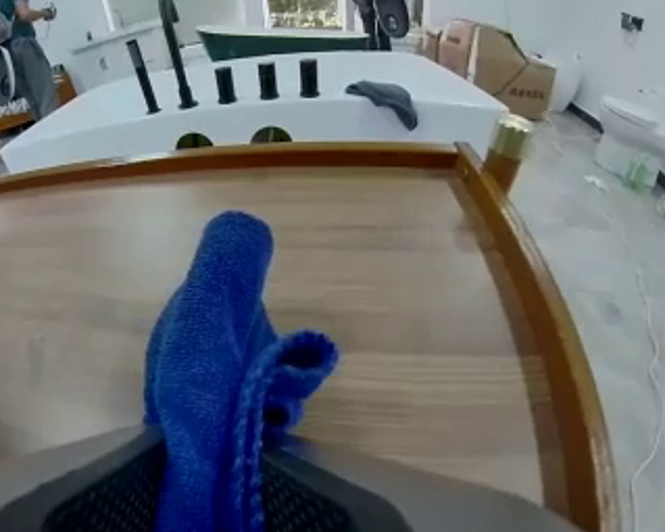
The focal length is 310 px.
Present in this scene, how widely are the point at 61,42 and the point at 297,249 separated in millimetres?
4430

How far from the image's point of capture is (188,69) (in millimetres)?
1076

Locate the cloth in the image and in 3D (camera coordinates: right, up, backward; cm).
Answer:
[207, 341], at (-3.8, -2.4, -9.3)

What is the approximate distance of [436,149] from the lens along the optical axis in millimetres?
240

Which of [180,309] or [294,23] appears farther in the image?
[294,23]

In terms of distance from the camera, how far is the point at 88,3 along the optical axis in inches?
84.89

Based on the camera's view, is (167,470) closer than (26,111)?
Yes

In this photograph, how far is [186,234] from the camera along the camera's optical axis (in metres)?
0.179

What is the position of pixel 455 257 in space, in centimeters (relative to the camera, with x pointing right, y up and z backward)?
(6.7, 0.5, -18.1)

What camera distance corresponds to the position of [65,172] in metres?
0.212

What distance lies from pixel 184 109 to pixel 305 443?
2.681 feet

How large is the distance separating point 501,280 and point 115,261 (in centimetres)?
21.8

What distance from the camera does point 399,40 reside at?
290.0 centimetres

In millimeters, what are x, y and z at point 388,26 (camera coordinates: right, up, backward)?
(626, 2030, -2534)

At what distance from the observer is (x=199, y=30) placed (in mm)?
1847

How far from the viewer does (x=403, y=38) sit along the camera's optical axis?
9.477 ft

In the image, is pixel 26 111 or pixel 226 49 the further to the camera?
pixel 26 111

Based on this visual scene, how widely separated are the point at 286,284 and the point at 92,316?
0.106 meters
